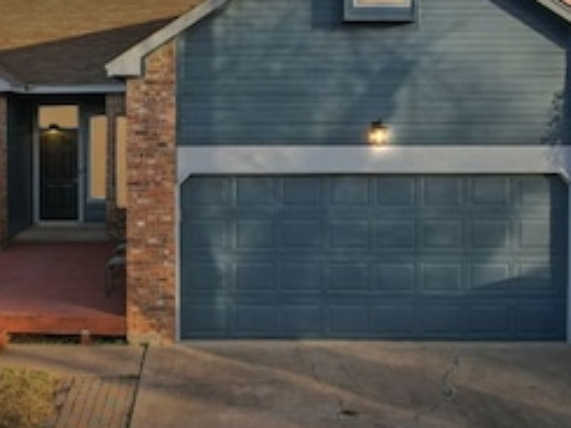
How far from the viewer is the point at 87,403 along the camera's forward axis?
9.20 meters

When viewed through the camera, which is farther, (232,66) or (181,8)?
(181,8)

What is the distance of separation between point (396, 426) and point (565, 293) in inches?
156

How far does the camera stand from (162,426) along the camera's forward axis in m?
8.60

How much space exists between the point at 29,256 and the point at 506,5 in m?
8.47

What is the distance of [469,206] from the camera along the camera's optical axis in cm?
1182

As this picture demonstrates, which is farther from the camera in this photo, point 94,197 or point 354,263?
point 94,197

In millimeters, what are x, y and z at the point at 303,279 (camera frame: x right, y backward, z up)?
(184, -11669, -762)

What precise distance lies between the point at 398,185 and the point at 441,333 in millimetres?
1804

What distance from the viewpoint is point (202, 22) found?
11193 millimetres

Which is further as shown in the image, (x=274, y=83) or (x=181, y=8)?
(x=181, y=8)

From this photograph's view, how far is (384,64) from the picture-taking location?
1148cm

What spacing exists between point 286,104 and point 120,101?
21.4 ft

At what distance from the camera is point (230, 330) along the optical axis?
38.2ft

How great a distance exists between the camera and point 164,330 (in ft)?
37.4

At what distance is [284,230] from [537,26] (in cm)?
375

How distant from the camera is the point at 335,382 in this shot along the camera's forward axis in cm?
1021

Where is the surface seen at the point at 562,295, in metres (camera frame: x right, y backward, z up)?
(3.18, -12.03, -0.93)

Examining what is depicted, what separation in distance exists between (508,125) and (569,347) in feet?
8.73

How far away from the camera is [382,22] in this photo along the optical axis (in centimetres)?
1127

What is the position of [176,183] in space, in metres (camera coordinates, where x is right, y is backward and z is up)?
(-1.28, -11.30, 0.35)
